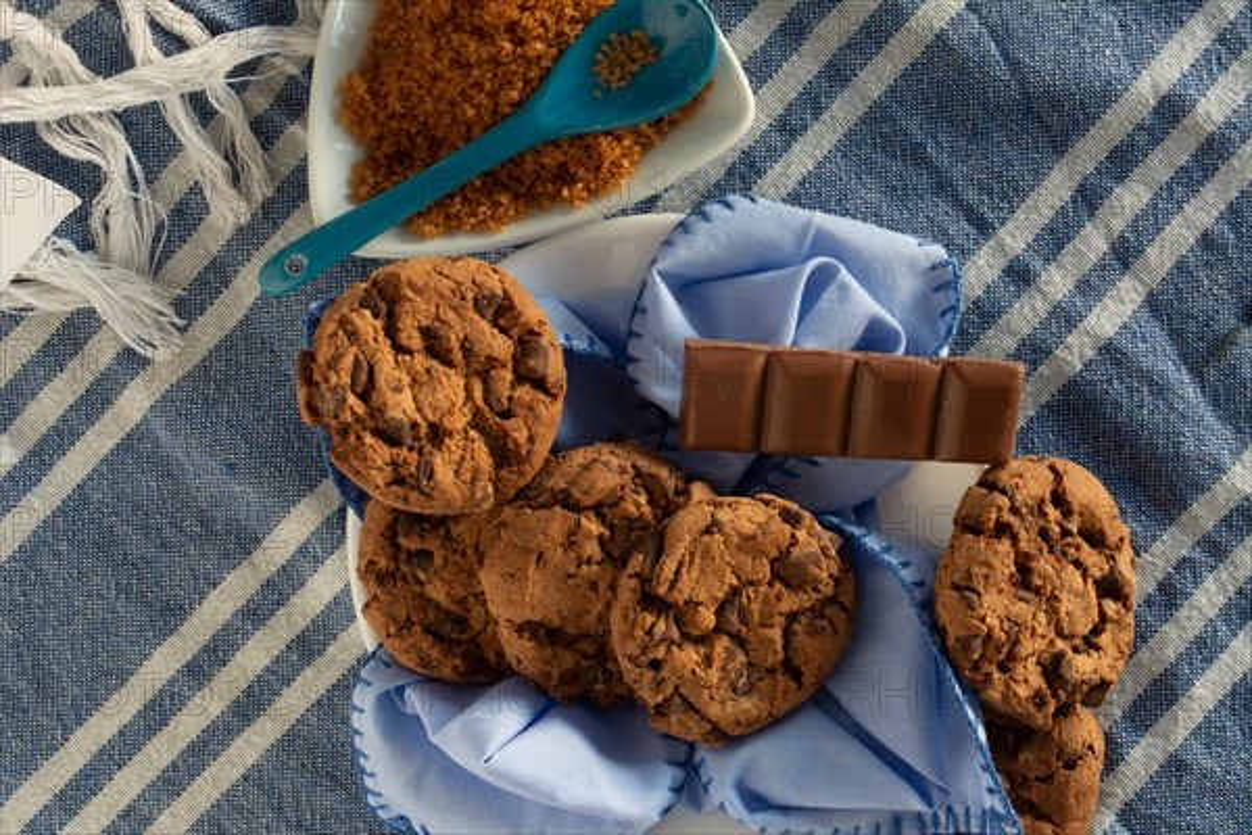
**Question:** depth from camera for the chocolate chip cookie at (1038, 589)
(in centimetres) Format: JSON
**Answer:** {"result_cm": 48.0}

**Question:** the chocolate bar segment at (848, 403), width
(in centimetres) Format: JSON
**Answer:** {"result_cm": 2.5}

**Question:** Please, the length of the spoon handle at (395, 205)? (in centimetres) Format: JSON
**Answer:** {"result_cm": 8.6}

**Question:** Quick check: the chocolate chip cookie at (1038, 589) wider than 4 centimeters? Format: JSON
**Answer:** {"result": true}

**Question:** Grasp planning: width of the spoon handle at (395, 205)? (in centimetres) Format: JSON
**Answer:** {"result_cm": 0.9}

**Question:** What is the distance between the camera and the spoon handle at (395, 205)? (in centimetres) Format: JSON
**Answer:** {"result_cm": 53.1}

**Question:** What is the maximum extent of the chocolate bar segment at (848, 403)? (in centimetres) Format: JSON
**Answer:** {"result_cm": 8.2}

